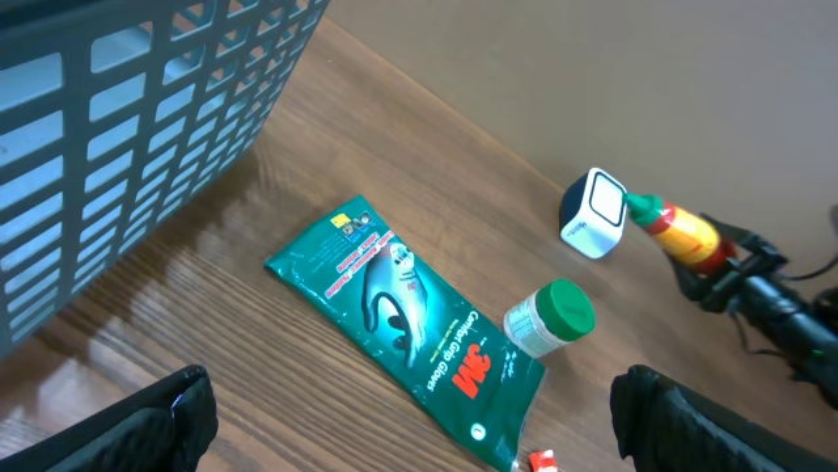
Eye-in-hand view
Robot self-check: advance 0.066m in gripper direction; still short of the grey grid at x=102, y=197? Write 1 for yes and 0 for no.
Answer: 1
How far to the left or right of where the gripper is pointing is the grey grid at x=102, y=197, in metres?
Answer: left: 0.17m
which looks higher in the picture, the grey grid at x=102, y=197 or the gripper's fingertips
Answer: the grey grid at x=102, y=197
